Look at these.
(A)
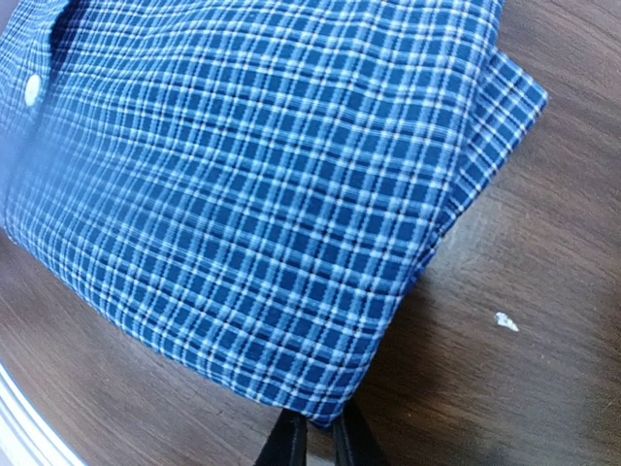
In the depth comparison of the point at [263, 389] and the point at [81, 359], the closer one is the point at [263, 389].
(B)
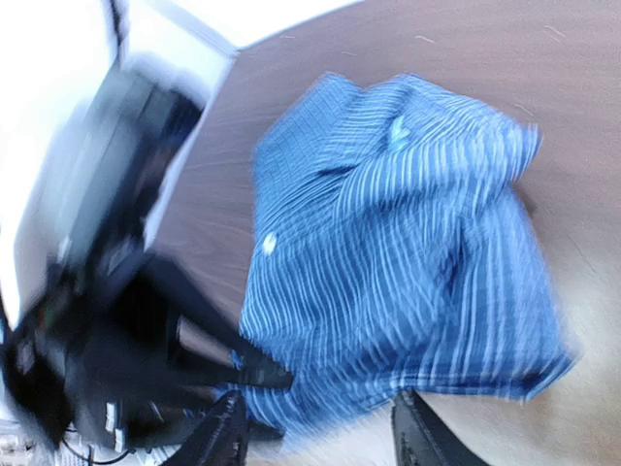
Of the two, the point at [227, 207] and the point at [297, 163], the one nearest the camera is the point at [297, 163].
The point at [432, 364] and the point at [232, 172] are 372 mm apart.
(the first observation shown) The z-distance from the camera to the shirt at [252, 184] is 81 mm.
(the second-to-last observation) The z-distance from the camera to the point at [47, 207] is 89 mm.
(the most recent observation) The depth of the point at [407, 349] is 209 mm.
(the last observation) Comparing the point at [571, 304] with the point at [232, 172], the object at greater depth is the point at [232, 172].
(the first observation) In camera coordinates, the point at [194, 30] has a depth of 81 mm.
